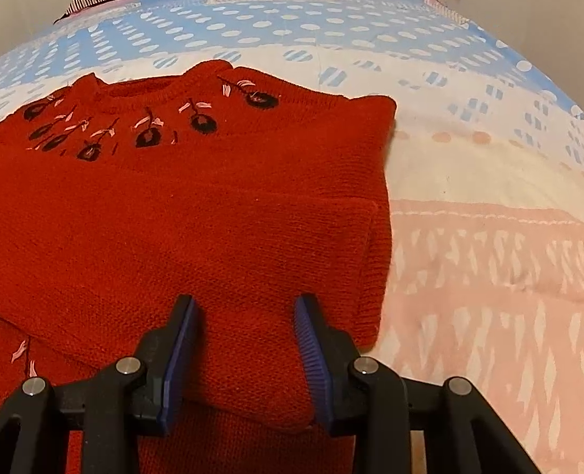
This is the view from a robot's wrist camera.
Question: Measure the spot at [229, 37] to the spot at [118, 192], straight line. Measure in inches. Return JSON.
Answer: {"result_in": 12.7}

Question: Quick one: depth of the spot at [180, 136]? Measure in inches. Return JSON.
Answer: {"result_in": 7.9}

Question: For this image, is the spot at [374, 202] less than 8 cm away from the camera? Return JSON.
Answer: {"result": false}

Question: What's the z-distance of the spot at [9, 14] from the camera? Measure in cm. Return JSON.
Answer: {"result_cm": 106.5}

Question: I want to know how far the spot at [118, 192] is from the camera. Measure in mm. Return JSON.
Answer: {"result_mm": 152}

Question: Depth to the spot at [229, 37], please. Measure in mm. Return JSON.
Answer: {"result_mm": 364}

